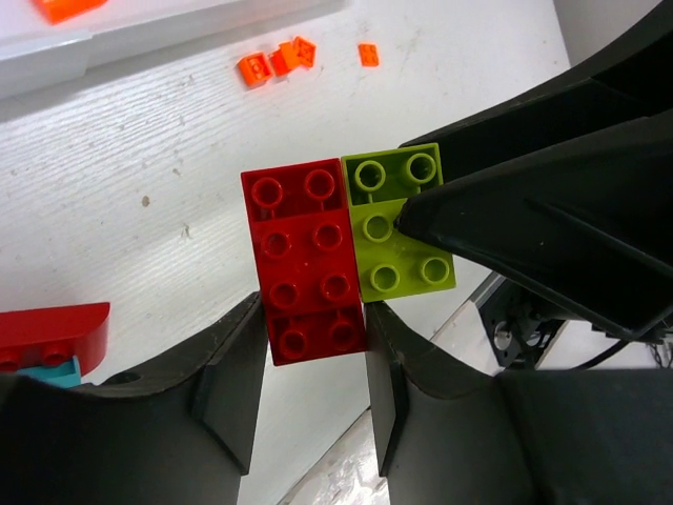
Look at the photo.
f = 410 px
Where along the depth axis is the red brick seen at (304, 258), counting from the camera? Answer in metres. 0.130m.
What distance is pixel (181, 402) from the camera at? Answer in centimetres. 6.4cm.
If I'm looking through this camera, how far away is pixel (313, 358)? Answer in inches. 5.3in.
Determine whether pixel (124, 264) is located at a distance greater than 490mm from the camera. No.
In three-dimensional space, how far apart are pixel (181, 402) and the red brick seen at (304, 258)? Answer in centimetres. 7.1cm.
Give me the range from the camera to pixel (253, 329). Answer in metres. 0.118m.
